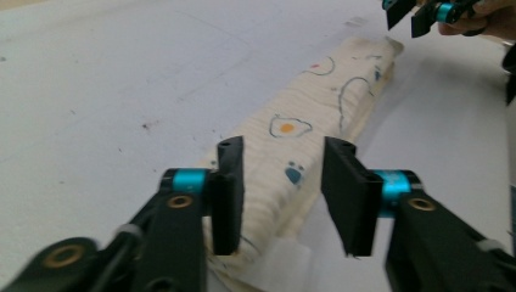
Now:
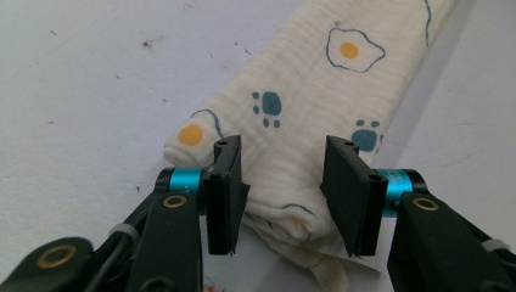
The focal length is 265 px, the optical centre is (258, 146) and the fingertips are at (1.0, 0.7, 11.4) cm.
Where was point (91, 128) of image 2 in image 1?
[94, 189]
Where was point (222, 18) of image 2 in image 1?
[205, 110]
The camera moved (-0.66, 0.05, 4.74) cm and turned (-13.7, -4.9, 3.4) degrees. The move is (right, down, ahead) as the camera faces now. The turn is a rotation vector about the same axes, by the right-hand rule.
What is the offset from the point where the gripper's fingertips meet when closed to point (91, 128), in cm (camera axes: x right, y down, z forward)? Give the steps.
Same point in image 1: (94, 189)
Lens distortion: small
With the camera's turn undone = (94, 189) rotated by (13.7, 4.9, -3.4) degrees = (127, 133)
Shift in x = 127 - 91 = 36 px
Pixels from centre = 127 - 258 = -131 px
Depth = (focal length × move right - pixels from centre × move ahead) / shift = (265 × (-0.66) - (-131) × 4.74) / 36 = (-174.9 - (-620.94)) / 36 = 446.04 / 36 = 12.4 cm
Right of the camera = (x - centre x) × depth / focal length = (91 - 258) × 12.4 / 265 = -7.8 cm
Down from the camera = (y - centre y) × depth / focal length = (128 - 146) × 12.4 / 265 = -0.8 cm
Offset = (right, down, depth) - fingertips = (-7.8, -0.8, 12.4) - (1.0, 0.7, 11.4) = (-8.8, -1.5, 1.0) cm
Between the fingers? no
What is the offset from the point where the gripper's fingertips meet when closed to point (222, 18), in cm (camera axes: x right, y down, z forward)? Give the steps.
Same point in image 1: (205, 110)
Lens distortion: small
With the camera's turn undone = (205, 110) rotated by (13.7, 4.9, -3.4) degrees = (222, 46)
Shift in y = 46 - 18 = 28 px
Pixels from centre = 46 - 146 = -100 px
Depth = (focal length × move down - pixels from centre × move ahead) / shift = (265 × 0.05 - (-100) × 4.74) / 28 = (13.25 - (-474)) / 28 = 487.25 / 28 = 17.4 cm
Right of the camera = (x - centre x) × depth / focal length = (222 - 258) × 17.4 / 265 = -2.4 cm
Down from the camera = (y - centre y) × depth / focal length = (18 - 146) × 17.4 / 265 = -8.4 cm
Offset = (right, down, depth) - fingertips = (-2.4, -8.4, 17.4) - (1.0, 0.7, 11.4) = (-3.4, -9.1, 6.0) cm
Between the fingers? no
